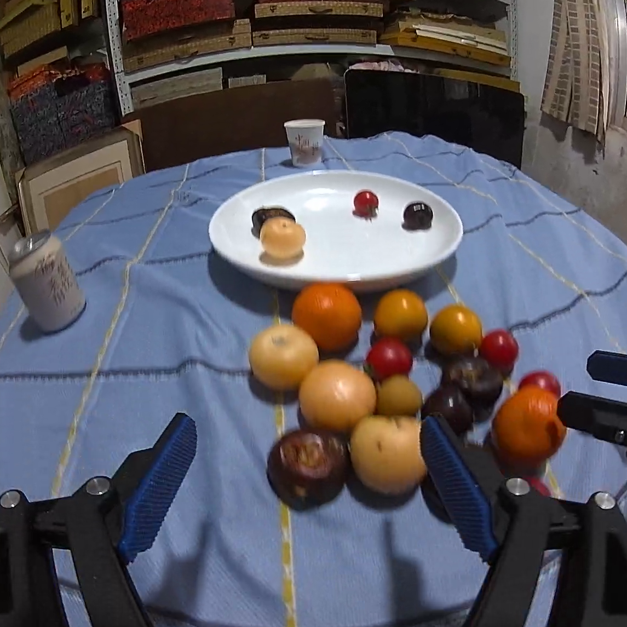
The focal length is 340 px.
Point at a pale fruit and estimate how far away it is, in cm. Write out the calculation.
Position in the image: (283, 354)
Opposite edges: (260, 380), (303, 330)
Size in the image = √((303 - 260)² + (380 - 330)²) = 66 px
True size ≈ 4.0 cm
Distance = focal length × true size / size in the image = 340 × 4.0 / 66 = 20.6 cm
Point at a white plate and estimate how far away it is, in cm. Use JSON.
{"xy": [371, 255], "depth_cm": 31.3}
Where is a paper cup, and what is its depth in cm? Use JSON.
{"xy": [307, 131], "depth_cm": 50.7}
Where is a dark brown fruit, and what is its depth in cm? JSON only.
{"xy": [307, 465], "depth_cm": 15.4}
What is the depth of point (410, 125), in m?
1.22
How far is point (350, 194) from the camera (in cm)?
40.6
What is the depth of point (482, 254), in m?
0.32
